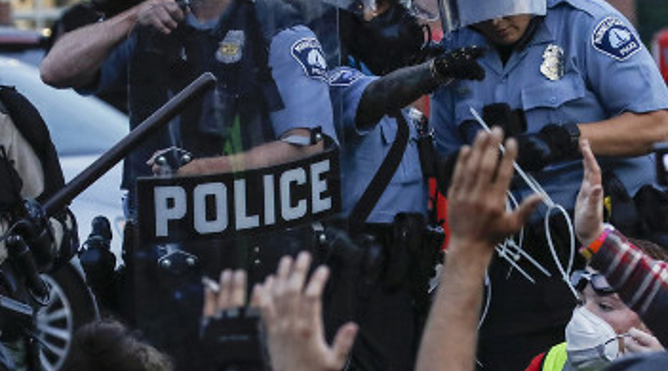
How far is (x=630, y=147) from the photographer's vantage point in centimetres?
554

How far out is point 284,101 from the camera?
5233 millimetres

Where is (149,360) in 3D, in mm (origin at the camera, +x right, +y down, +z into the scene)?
(-387, 367, 4275)

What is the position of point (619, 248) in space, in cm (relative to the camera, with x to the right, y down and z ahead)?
(60, 13, 428)

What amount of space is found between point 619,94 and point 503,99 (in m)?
0.33

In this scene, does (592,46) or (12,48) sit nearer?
(592,46)

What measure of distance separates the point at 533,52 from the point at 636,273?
1.51 m

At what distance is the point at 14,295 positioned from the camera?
16.9 feet

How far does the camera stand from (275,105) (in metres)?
5.24

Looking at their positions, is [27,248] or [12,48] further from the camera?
[12,48]

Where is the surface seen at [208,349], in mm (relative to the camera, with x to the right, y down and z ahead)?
(-233, 304, 3784)

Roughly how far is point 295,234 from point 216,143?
308 mm

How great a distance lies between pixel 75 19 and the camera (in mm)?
11502

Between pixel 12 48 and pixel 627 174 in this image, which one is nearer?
pixel 627 174

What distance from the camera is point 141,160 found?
5215mm

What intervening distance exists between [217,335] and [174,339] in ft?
4.78

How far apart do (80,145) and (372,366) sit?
3569 millimetres

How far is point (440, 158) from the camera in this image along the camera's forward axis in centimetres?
575

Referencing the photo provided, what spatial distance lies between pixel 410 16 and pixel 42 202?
126cm

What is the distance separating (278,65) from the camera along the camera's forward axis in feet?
17.2

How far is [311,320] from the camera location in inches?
125
